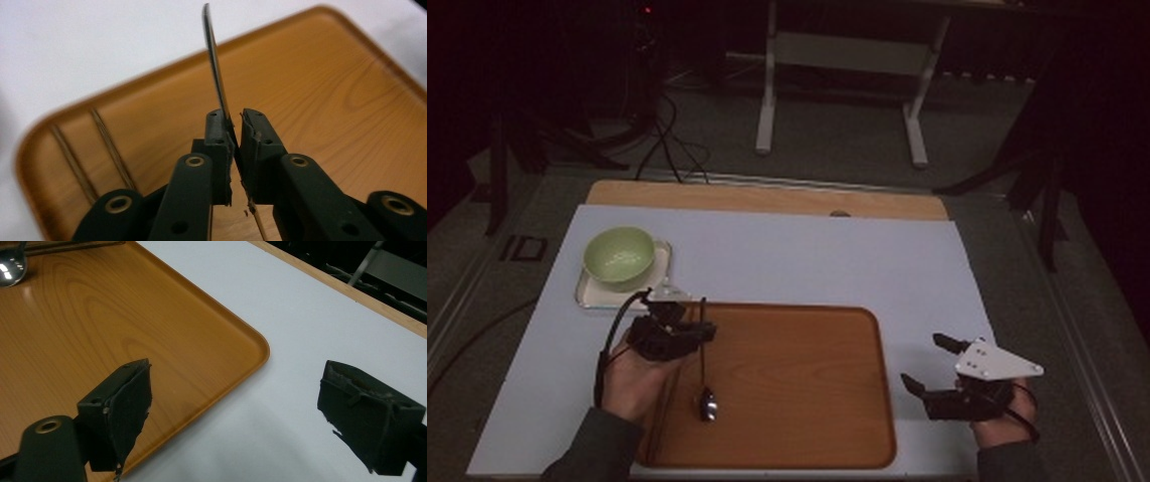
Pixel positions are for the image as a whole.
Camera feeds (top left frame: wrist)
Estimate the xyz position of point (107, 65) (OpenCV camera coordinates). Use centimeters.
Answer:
(-8.9, -4.6, 18.4)

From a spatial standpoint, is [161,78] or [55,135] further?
[161,78]

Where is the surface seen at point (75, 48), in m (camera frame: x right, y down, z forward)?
(-0.117, -0.061, 0.184)

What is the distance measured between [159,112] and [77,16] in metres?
0.123

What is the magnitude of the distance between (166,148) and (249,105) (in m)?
0.085

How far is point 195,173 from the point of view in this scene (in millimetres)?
67

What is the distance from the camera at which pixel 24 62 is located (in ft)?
0.551

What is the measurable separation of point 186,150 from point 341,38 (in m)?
0.256

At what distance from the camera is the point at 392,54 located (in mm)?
300

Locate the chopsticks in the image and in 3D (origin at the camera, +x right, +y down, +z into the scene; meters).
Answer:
(114, 150), at (-0.069, 0.022, 0.153)

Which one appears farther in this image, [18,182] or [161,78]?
[161,78]

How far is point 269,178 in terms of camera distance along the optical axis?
8.0cm

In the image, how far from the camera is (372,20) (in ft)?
1.079

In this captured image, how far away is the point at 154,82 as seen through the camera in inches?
7.18

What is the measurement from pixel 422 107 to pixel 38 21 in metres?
0.416

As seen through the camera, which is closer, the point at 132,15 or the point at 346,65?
the point at 132,15

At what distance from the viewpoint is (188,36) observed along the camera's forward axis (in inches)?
8.72

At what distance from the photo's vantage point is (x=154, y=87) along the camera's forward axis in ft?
0.598
